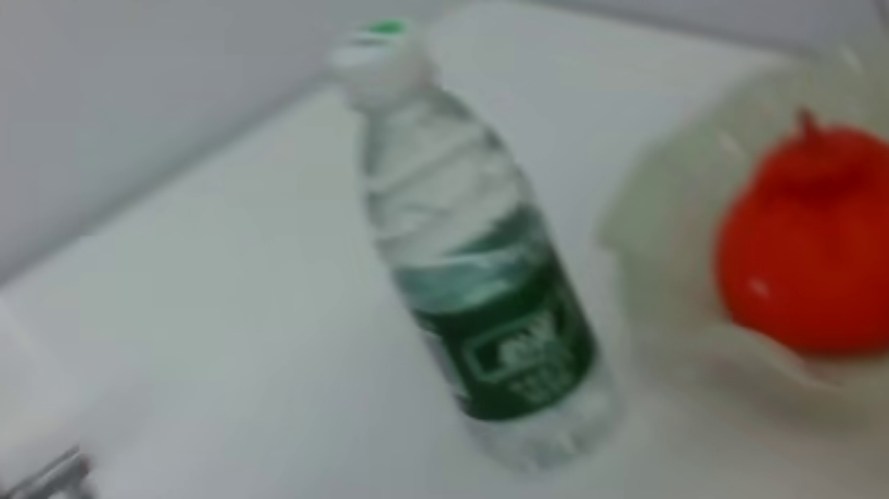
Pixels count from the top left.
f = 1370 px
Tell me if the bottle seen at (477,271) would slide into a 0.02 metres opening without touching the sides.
no

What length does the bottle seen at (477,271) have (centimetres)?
It's about 18.3 centimetres long.

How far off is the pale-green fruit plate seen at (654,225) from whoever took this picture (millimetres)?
Roughly 548 millimetres.

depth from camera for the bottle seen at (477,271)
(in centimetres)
Looks like 48.2 centimetres.

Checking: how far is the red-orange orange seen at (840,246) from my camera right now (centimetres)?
Estimated at 48.3 centimetres.

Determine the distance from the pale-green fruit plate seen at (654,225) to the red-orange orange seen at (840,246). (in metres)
~0.084 metres

